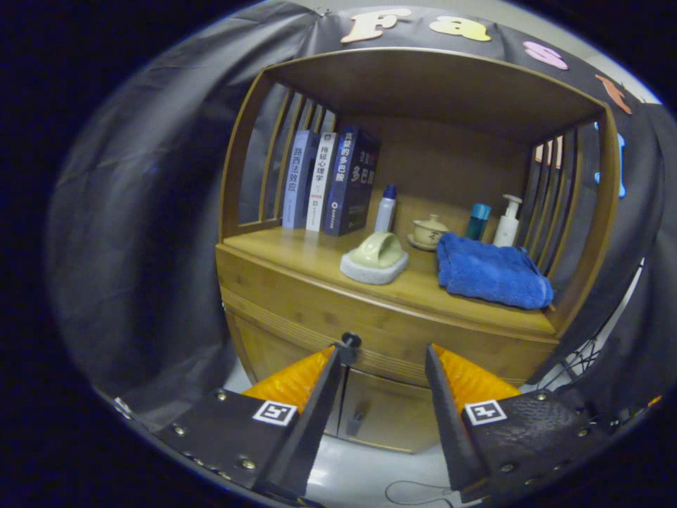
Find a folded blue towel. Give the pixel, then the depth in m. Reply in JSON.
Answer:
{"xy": [492, 271], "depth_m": 0.254}

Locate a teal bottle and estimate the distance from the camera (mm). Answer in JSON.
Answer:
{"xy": [477, 220], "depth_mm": 433}

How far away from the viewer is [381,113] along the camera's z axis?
1.657ft

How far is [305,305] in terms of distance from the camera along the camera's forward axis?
0.986ft

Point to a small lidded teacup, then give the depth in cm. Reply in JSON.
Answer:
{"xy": [429, 231], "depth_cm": 45.9}

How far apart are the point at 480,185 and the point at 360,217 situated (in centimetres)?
32.4

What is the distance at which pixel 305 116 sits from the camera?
456 mm

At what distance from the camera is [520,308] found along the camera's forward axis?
0.238 meters

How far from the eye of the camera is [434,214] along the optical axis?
21.60 inches

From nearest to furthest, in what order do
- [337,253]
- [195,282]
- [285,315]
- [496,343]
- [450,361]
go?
[450,361] < [496,343] < [285,315] < [337,253] < [195,282]

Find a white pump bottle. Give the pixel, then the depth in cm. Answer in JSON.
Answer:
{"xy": [508, 220], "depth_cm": 40.0}

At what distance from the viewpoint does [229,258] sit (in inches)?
13.76

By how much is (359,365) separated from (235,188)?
39.0 cm

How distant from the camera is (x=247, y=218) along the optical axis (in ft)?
2.531

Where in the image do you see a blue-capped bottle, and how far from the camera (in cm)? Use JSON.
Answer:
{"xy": [386, 208], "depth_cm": 50.1}

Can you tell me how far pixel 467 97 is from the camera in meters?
0.295

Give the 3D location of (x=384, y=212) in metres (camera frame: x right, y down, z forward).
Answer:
(0.101, -0.109, 0.504)

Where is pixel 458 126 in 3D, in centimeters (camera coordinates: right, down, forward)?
(28.2, -38.8, 45.1)

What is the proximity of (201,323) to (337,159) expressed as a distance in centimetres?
72.5

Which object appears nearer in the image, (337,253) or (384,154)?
(337,253)

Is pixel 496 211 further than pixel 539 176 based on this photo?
Yes

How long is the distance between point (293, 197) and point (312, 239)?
13.0cm
